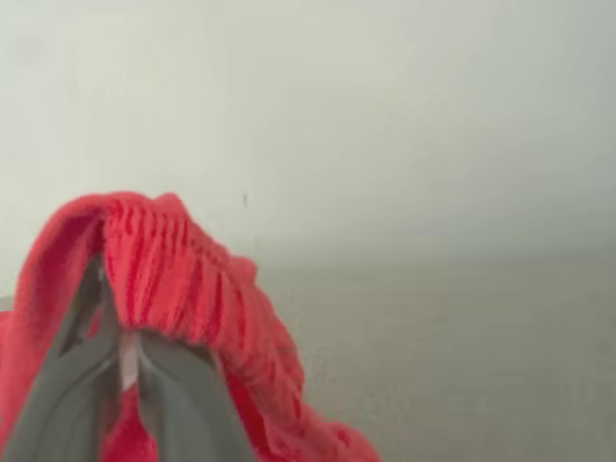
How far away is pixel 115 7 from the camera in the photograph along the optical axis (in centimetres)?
46.8

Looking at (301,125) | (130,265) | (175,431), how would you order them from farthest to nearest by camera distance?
(301,125) → (130,265) → (175,431)

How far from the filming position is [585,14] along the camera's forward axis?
15.43 inches

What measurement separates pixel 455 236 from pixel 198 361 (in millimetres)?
459

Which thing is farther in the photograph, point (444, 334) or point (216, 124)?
point (216, 124)

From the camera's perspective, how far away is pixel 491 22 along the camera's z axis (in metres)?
0.409

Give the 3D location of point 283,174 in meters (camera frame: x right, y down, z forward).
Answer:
(-0.023, -0.051, 0.534)

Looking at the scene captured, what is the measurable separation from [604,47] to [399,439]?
266 mm

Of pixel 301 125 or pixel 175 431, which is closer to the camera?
pixel 175 431

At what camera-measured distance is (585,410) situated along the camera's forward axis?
0.307 m

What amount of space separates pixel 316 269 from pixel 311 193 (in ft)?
0.287

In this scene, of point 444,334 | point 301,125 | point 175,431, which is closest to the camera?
point 175,431

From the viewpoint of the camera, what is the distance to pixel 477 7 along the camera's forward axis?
40.5 centimetres

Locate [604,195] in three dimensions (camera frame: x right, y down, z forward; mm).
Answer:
(200, -24, 460)

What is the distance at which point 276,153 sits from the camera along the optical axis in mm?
522

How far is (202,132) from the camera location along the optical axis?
53.1cm

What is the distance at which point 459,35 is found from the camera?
41.9cm

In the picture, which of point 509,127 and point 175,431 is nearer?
point 175,431

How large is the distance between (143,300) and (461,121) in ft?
1.332

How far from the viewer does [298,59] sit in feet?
1.514

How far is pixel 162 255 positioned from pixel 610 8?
377 millimetres

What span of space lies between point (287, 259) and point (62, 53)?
11.81 inches

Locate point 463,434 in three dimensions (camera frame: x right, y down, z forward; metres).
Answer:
(0.077, 0.104, 0.316)
